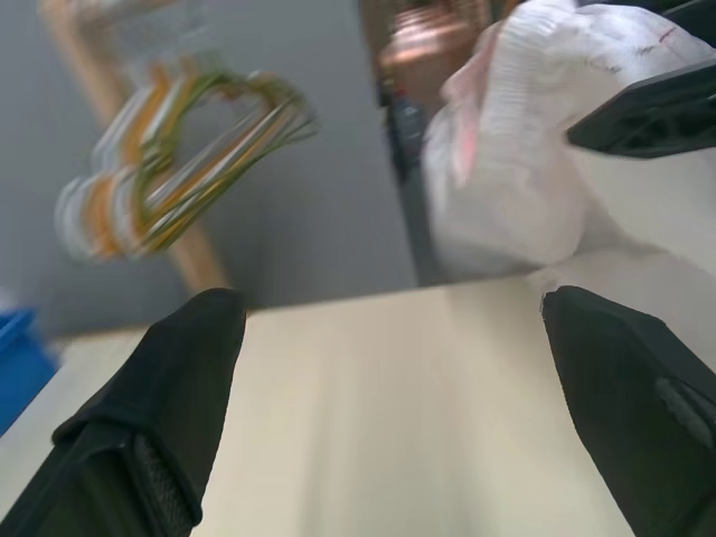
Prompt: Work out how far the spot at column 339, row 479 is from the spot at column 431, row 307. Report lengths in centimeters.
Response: ~16.0 cm

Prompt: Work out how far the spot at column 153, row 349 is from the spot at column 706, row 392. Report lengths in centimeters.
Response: ~8.2 cm

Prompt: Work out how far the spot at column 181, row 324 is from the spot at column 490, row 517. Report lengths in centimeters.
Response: ~21.2 cm

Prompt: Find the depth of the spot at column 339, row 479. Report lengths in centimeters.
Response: ~27.2 cm

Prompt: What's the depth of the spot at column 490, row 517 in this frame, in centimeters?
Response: ~22.4 cm

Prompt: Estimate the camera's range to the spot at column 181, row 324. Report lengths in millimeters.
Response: ~77 mm

